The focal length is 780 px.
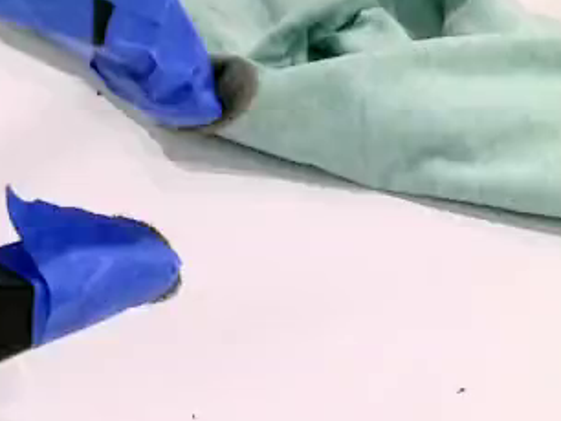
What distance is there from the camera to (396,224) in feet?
0.60

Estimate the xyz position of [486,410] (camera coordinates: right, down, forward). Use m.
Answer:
(0.036, 0.039, 0.139)

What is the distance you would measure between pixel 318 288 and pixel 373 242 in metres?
0.02

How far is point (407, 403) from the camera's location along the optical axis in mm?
141

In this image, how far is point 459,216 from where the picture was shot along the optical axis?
0.18 m

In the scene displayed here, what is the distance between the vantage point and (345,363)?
149mm

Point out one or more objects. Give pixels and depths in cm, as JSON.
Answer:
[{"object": "shirt", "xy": [536, 103], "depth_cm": 18.5}]

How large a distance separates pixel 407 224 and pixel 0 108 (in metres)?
0.13

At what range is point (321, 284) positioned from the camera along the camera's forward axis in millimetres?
168

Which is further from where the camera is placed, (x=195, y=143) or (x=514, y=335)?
(x=195, y=143)

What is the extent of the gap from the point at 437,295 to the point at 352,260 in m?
0.02

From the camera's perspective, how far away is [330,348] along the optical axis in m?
0.15

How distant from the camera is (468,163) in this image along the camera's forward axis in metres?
0.18

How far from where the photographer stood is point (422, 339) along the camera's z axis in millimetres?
154

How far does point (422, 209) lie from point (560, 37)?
0.176 ft

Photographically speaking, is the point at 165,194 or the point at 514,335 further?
the point at 165,194

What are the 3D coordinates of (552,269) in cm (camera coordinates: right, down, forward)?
(5.7, 1.4, 16.9)
